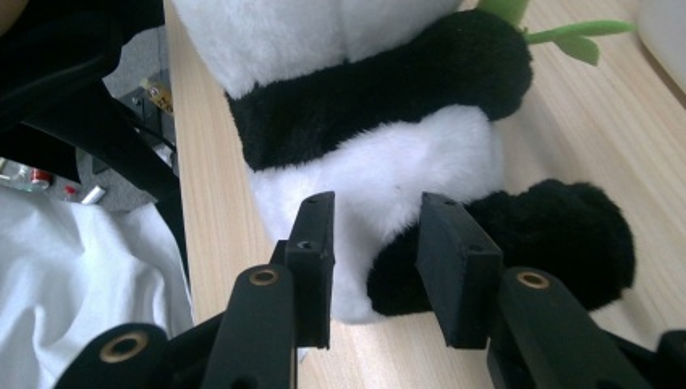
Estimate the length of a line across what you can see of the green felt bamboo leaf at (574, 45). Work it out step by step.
Actual size ≈ 2.7 cm
Edges: (558, 39), (598, 55)
Size in the image = √((598 − 558)² + (55 − 39)²) = 43 px
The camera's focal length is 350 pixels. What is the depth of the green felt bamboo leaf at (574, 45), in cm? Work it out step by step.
Distance from the camera = focal length × actual size ÷ size in the image = 350 × 2.7 ÷ 43 = 22.0 cm
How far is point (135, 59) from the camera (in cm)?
147.3
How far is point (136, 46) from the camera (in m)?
1.50
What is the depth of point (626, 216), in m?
0.19
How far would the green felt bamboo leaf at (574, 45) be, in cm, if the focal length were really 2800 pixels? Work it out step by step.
Distance from the camera = focal length × actual size ÷ size in the image = 2800 × 2.7 ÷ 43 = 175.8 cm
